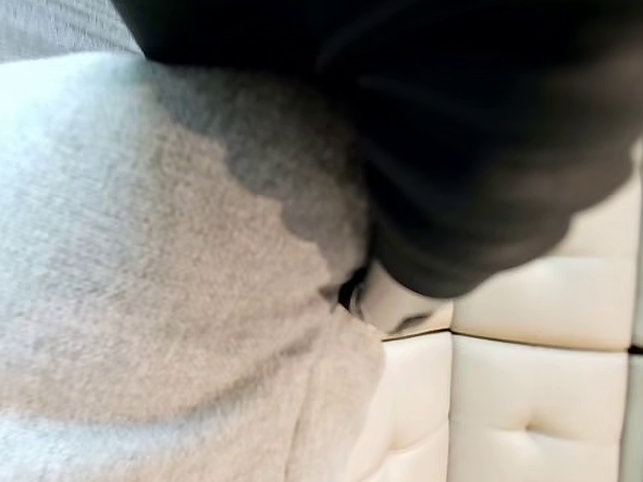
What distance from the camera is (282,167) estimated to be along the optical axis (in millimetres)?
78

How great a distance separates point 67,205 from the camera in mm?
72

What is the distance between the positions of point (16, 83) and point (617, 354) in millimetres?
1075

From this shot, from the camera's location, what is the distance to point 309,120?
7.8 centimetres

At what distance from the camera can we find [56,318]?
0.069 metres

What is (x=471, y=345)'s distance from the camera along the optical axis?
2.796ft

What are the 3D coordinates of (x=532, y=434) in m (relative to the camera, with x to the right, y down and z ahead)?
(0.525, 0.482, 0.801)

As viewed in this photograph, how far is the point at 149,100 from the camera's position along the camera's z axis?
0.074 m

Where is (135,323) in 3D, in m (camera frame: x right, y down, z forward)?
(-0.040, 0.018, 0.073)

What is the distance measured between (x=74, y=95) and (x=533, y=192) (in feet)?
0.292

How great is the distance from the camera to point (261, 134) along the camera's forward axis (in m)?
0.077

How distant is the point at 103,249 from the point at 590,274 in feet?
3.265

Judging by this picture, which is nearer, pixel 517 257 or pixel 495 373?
pixel 517 257

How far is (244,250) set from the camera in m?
0.079

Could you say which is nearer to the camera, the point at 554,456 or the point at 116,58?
the point at 116,58

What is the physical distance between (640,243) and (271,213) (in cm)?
102.3

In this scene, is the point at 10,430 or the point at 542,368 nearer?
the point at 10,430

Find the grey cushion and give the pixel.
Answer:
(141, 311)
